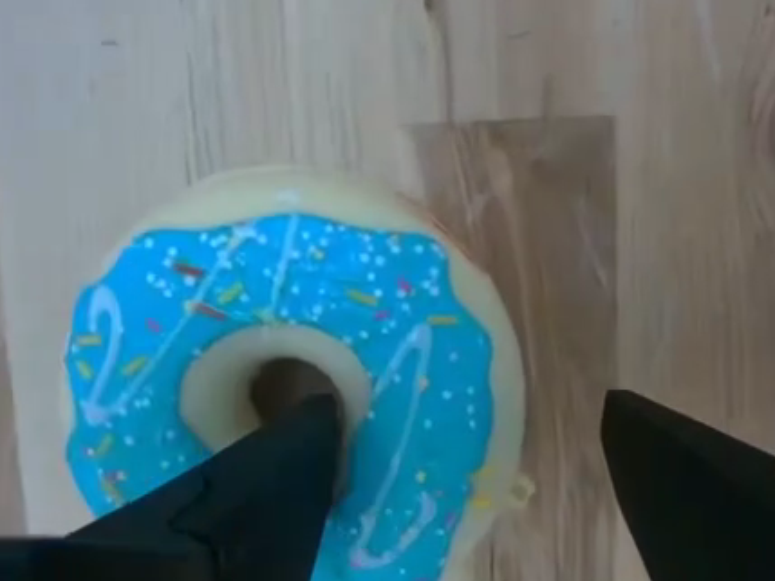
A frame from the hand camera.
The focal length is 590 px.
Figure out the three-component gripper-frame offset to the donut at pixel (293, 266).
A: 1.2 in to the right; 1.3 in up; 0.4 in back
B: 1.2 in to the right; 1.3 in down; 0.4 in back
C: 1.2 in to the left; 1.3 in down; 0.4 in back
D: 1.2 in to the left; 1.3 in up; 0.4 in back
D: 1.2 in to the left; 1.3 in up; 0.4 in back
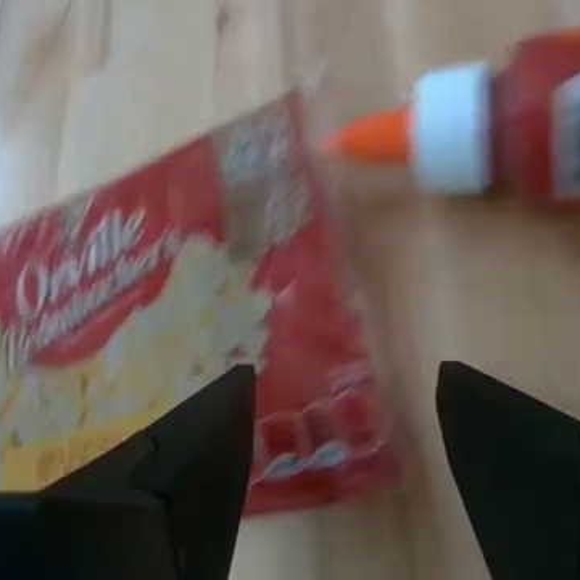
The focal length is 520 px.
Figure out the three-component gripper-frame offset to the red popcorn packet at pixel (165, 281).
A: 1.8 in to the right; 0.5 in up; 1.1 in forward
B: 1.8 in to the left; 0.5 in up; 1.1 in forward
B: 1.8 in to the left; 0.5 in up; 1.1 in forward
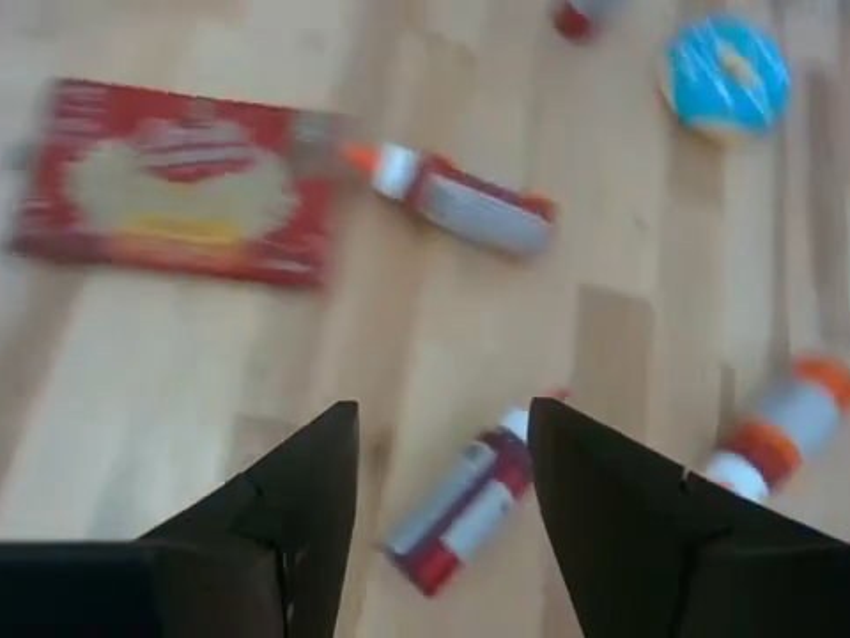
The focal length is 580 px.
Figure out the three-component gripper-frame offset to the donut at pixel (726, 78).
A: 7.8 in to the right; 3.1 in up; 11.7 in forward
B: 7.8 in to the left; 3.1 in up; 11.7 in forward
C: 7.8 in to the right; 3.1 in down; 11.7 in forward
D: 7.8 in to the left; 3.1 in down; 11.7 in forward
A: 7.8 in to the right; 3.1 in up; 11.7 in forward
